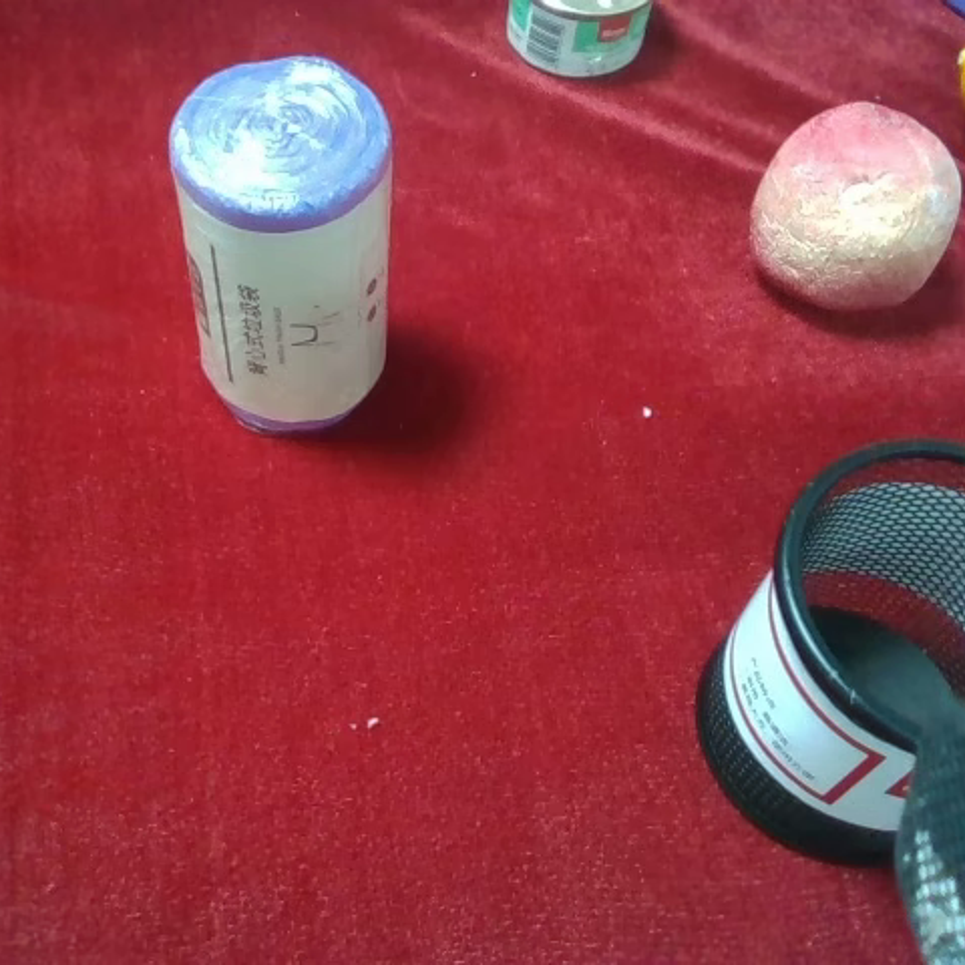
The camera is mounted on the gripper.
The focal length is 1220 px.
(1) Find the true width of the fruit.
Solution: 6.8 cm
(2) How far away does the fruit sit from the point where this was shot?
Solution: 42.9 cm
